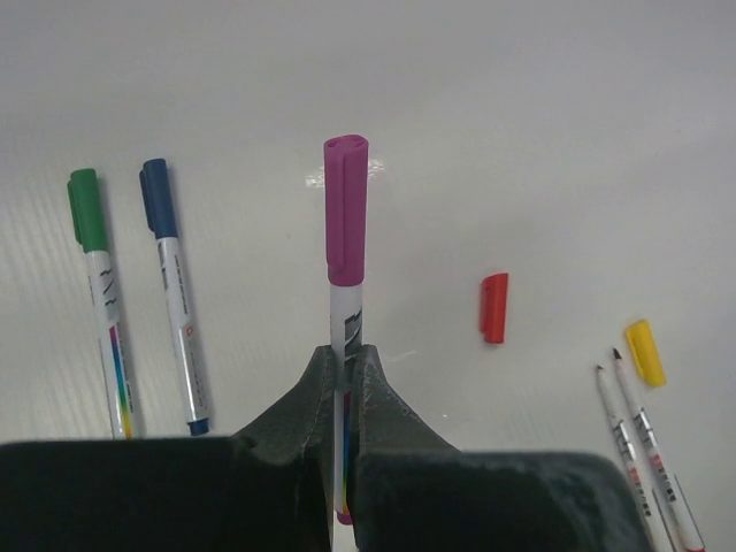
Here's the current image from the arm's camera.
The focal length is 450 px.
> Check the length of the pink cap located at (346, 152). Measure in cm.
~4.1 centimeters.
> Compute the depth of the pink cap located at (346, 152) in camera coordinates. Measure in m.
~0.117 meters.
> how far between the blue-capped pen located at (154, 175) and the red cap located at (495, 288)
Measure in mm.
~195 millimeters.
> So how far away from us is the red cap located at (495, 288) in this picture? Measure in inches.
~10.3 inches.
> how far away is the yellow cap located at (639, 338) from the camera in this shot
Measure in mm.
~281 millimeters.
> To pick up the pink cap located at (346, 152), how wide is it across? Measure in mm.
~11 millimeters.
